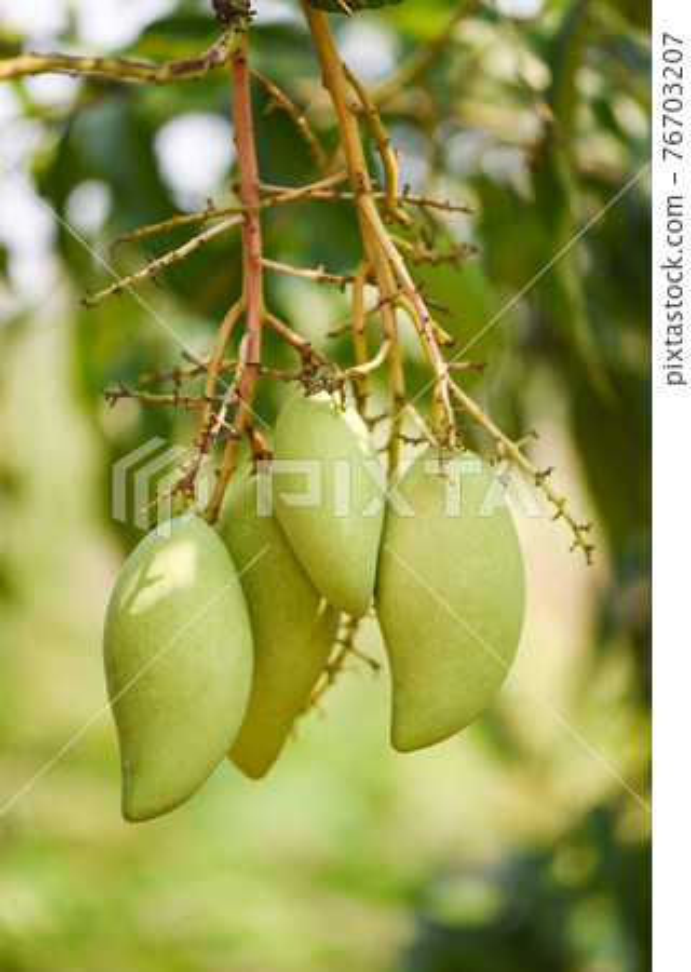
| estimated 3D distance, the point at x=130, y=655 to the fruit stalk @ x=249, y=264 | 18 centimeters |
| estimated 3D distance, the green mango @ x=175, y=664 to the point at x=139, y=785 | 5 centimeters |
| estimated 3D distance, the mango cluster @ x=290, y=601 to the point at x=506, y=605 | 9 centimeters |
| the point at x=139, y=785 camera depth | 70 centimeters |
| the green mango @ x=175, y=664 observed depth | 69 centimeters |
| sensor-to-mango cluster distance | 73 centimeters |
| the fruit stalk @ x=249, y=264 observed depth | 75 centimeters |
